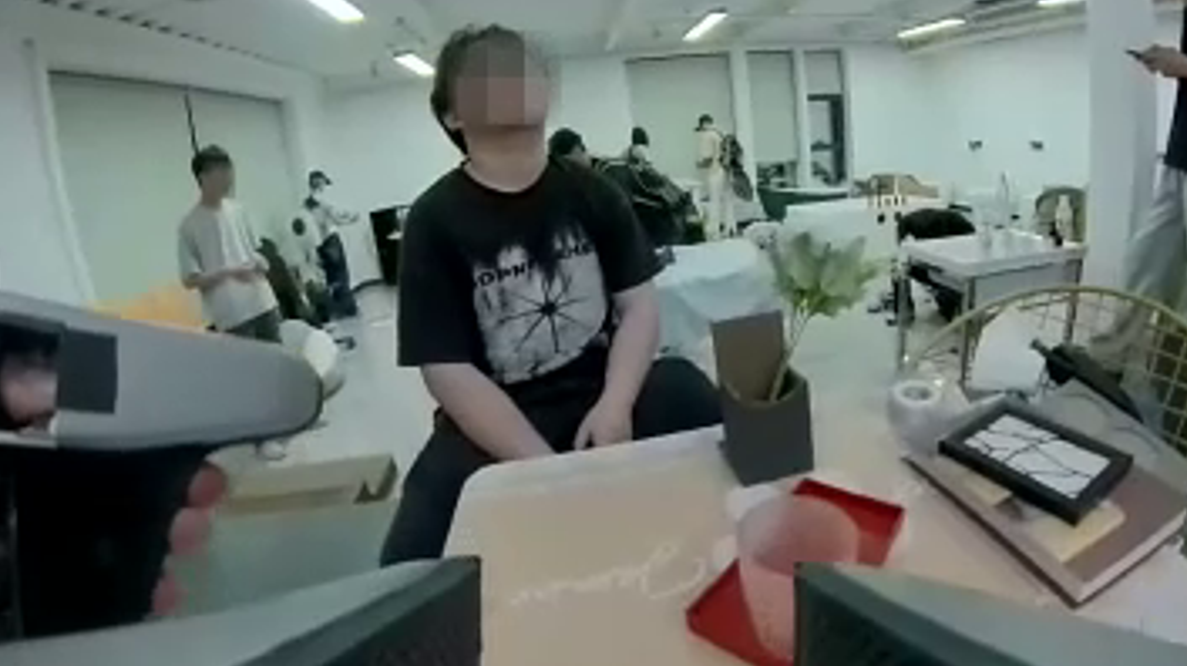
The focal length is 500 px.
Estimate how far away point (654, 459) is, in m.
0.561
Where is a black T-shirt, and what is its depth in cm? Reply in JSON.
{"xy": [479, 307], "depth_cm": 81.6}
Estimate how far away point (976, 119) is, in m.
4.472
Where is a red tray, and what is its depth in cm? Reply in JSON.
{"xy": [717, 613], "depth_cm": 34.0}
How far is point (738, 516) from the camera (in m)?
0.452
